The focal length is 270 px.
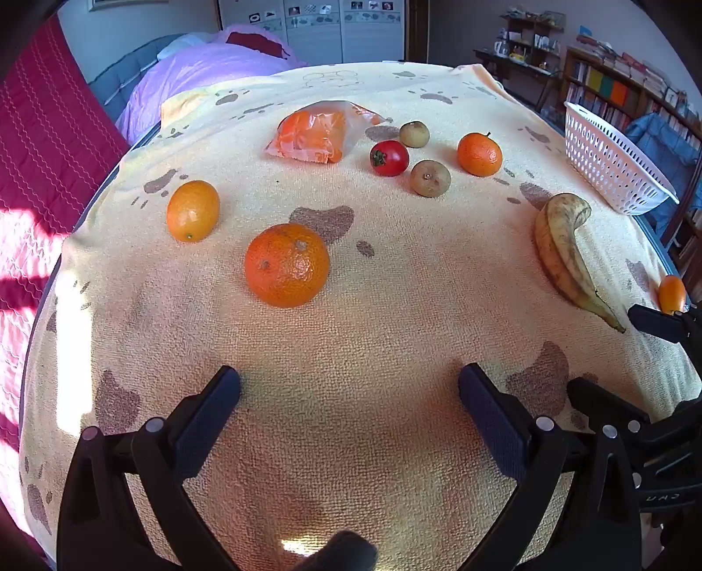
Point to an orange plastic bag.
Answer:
[316,131]

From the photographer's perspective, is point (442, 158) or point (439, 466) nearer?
point (439, 466)

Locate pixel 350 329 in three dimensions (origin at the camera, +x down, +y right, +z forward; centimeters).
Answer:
(1.8, 0.1, 12.4)

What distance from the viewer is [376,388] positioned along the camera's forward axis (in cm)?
10.8

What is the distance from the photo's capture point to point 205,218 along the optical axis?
0.491ft

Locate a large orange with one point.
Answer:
(287, 265)

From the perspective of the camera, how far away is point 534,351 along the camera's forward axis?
4.33 inches

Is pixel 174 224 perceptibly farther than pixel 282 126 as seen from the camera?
No

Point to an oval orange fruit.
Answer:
(193, 211)

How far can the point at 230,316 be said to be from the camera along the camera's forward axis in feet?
0.424

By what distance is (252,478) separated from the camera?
85 millimetres

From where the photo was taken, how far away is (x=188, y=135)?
268 mm

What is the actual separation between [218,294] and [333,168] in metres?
0.132

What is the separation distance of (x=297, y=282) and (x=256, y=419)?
0.062 m

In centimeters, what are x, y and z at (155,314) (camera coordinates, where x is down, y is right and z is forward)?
(1.4, -11.5, 13.1)

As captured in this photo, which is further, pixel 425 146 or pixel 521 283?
pixel 425 146

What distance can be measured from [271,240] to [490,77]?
581mm

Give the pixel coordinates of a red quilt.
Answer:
[48,131]

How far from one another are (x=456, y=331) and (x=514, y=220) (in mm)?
110

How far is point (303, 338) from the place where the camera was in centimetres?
12.2

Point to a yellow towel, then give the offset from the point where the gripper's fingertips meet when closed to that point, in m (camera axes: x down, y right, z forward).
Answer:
[351, 333], offset (-0.015, 0.001, -0.008)

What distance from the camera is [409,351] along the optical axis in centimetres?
11.6
